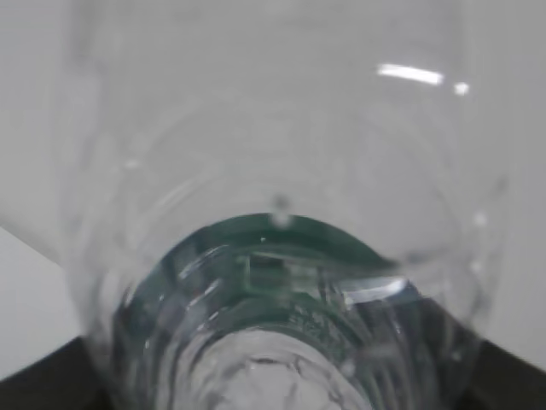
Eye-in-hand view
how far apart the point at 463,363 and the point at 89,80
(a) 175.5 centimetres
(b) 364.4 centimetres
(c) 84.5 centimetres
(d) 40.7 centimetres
(d) 40.7 centimetres
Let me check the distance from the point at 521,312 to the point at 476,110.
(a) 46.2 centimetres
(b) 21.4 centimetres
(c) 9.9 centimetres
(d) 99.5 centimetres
(b) 21.4 centimetres
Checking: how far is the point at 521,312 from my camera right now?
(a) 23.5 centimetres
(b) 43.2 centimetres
(b) 43.2 centimetres
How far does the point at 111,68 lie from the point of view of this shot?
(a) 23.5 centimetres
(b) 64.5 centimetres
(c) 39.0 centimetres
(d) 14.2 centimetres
(c) 39.0 centimetres
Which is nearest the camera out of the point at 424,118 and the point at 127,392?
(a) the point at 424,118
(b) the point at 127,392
(b) the point at 127,392
